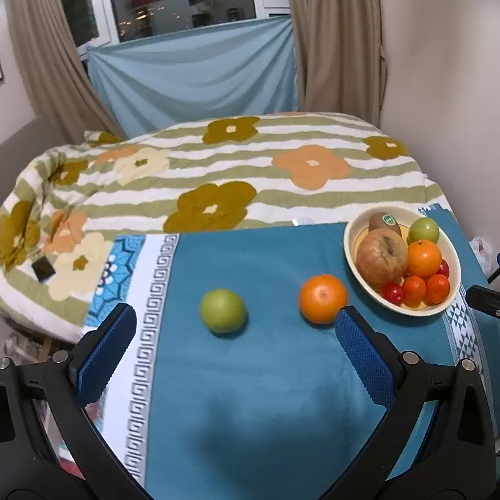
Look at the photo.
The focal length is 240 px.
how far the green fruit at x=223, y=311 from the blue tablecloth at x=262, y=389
9.9 centimetres

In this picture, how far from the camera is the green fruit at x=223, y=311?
It's roughly 24.7 centimetres from the lens.

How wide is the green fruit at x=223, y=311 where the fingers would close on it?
About 5.5 centimetres.

